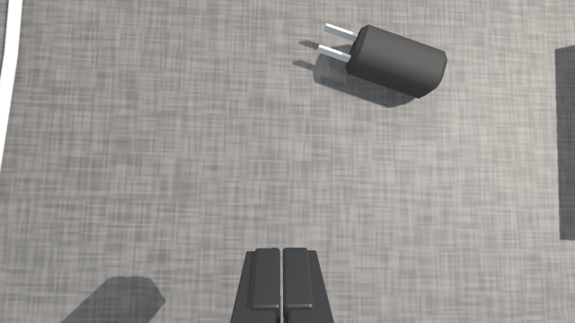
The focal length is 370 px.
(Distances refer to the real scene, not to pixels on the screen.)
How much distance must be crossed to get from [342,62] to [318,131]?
43mm

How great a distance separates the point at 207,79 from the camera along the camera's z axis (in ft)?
0.684

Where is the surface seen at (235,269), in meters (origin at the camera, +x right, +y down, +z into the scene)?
(-0.027, 0.057, 0.197)

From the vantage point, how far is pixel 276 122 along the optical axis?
0.208 m

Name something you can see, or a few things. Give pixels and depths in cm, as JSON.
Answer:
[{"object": "plug", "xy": [390, 60], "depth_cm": 18.9}]

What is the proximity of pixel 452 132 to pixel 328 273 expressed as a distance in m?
0.107

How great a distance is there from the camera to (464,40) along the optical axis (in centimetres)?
22.3

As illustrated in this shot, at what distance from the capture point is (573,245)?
212 millimetres

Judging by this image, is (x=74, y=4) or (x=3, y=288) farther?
(x=74, y=4)

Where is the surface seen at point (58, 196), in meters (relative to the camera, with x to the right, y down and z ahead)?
(-0.119, 0.018, 0.195)

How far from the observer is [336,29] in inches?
7.85

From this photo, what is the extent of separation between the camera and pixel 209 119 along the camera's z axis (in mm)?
206

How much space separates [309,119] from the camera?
0.689 feet

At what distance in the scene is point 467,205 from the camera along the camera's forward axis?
0.210m

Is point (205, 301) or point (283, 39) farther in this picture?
point (283, 39)

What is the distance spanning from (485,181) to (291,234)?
0.115 metres

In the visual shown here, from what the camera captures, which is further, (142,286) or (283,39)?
(283,39)

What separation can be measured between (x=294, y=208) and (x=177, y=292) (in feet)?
0.244
